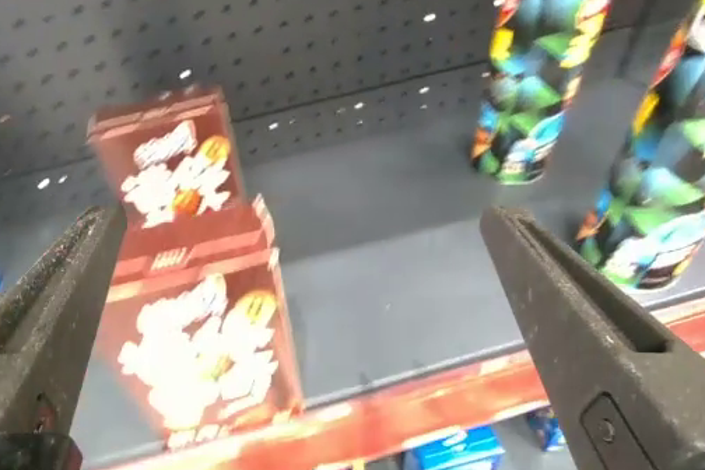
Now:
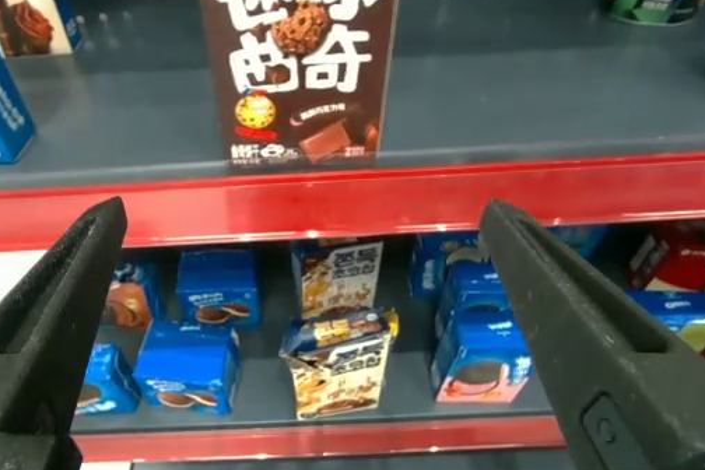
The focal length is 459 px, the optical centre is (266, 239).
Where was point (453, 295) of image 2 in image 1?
hidden
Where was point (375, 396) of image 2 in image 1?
out of view
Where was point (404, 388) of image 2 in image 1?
out of view
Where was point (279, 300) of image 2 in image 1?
hidden
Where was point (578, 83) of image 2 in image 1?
[464, 272]
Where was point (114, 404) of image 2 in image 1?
out of view
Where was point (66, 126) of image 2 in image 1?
hidden
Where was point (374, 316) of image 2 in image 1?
hidden
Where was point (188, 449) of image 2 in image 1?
out of view
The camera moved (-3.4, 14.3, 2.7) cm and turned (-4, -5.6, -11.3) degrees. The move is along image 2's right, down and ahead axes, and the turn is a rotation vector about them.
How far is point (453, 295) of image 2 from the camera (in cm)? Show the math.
Same point in image 1: hidden, so can't triangulate
Depth by eye: about 54.3 cm
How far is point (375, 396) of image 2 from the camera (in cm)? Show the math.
Same point in image 1: out of view, so can't triangulate
Depth by eye: about 54.2 cm
